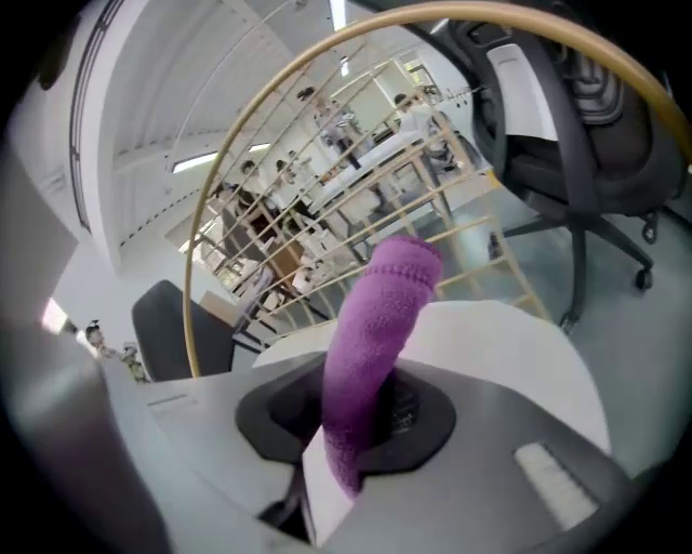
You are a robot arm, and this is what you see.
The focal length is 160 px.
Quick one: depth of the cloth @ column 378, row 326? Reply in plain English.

The depth at the cloth @ column 378, row 326 is 67 mm.

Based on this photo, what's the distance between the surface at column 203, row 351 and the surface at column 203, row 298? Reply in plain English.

As the crow flies, the surface at column 203, row 351 to the surface at column 203, row 298 is 3155 mm.

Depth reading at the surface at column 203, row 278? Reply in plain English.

In this image, the depth of the surface at column 203, row 278 is roughly 2806 mm.

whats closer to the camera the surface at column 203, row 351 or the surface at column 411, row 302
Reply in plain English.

From the camera's viewpoint, the closer of the surface at column 203, row 351 and the surface at column 411, row 302 is the surface at column 411, row 302.

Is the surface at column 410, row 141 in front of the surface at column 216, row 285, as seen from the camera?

yes

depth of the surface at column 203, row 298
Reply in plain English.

The range from the camera to the surface at column 203, row 298 is 2579 mm.

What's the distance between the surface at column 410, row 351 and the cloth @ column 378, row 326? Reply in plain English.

Taking depth into account, the surface at column 410, row 351 and the cloth @ column 378, row 326 are 101 mm apart.

